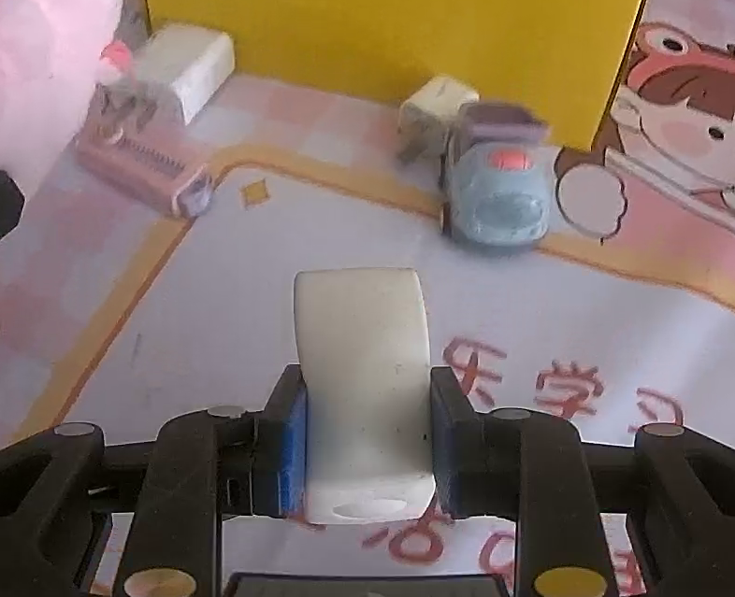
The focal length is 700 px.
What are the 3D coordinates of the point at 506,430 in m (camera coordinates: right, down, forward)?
(0.020, 0.020, 0.101)

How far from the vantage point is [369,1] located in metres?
0.29

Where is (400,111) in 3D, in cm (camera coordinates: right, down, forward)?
(1.6, -9.1, 33.2)

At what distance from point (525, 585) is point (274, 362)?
0.20m

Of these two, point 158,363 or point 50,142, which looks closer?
point 50,142

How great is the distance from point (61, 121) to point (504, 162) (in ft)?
0.54

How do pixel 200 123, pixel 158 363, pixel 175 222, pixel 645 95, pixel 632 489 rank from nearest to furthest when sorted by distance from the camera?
1. pixel 632 489
2. pixel 158 363
3. pixel 175 222
4. pixel 200 123
5. pixel 645 95

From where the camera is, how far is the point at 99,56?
0.17 m

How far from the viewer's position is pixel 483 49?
292 millimetres

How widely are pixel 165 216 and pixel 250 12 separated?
0.356 feet

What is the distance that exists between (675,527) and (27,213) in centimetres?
29.1

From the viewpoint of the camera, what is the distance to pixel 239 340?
0.839 feet

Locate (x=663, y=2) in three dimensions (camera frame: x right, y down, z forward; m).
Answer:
(0.205, -0.199, 0.417)

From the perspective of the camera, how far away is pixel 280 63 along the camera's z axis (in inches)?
13.06

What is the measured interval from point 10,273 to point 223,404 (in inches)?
4.39

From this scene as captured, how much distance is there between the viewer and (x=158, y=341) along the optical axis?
0.25 m

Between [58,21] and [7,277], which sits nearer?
[58,21]

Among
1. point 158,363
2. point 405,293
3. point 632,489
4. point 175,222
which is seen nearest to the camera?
point 632,489

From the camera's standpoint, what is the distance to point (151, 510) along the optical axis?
0.238 ft

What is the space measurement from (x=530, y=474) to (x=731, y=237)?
0.867ft

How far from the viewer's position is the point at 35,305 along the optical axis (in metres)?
0.26

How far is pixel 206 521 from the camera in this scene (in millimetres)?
71

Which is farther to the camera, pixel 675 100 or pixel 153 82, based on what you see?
pixel 675 100
